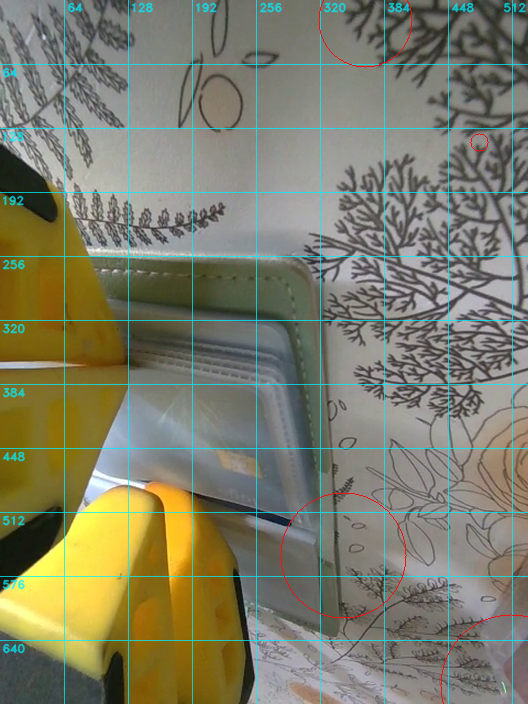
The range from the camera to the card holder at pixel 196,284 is 8.3 centimeters.
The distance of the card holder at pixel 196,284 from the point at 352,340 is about 3.2 centimeters.
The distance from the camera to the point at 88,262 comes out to 7.4 centimeters.
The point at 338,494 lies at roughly 11.3 centimeters from the camera.
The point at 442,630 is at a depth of 13.9 centimeters.
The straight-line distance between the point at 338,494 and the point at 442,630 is 7.1 centimeters.
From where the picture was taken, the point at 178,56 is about 6.0 centimeters away.
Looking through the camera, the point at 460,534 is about 10.4 centimeters away.
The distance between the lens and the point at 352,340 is 8.0 centimeters.
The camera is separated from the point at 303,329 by 8.0 centimeters.
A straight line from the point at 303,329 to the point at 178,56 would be 4.7 centimeters long.
